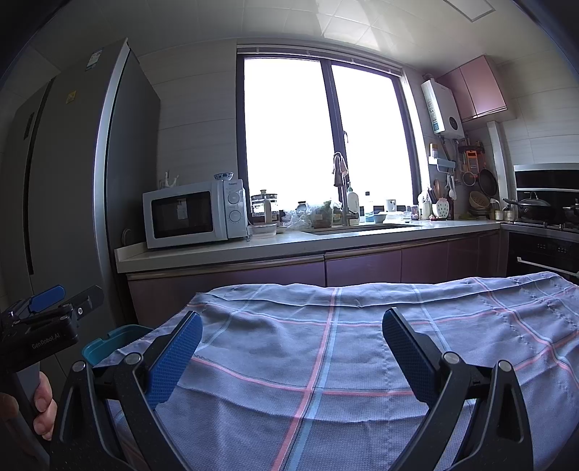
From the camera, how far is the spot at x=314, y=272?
~753 millimeters
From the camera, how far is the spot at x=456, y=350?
~203 millimeters
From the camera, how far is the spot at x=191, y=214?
~829 millimeters
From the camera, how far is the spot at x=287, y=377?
~218 millimeters
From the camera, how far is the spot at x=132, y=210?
~779 millimeters
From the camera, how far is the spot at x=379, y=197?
~1366 millimeters
